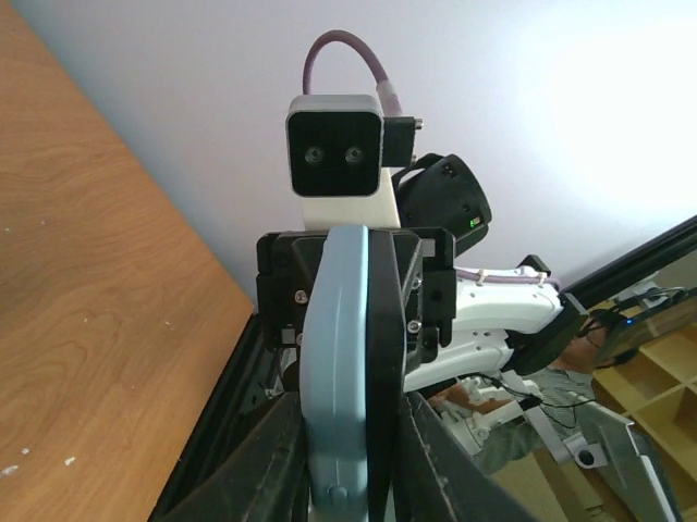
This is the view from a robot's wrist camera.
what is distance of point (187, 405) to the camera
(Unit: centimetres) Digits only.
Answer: 44.9
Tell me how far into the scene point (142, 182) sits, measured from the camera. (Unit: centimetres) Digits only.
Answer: 63.6
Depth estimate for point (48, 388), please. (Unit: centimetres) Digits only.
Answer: 32.4
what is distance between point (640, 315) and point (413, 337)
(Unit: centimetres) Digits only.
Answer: 56.9
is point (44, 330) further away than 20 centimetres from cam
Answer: yes
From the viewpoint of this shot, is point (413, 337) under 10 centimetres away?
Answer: no
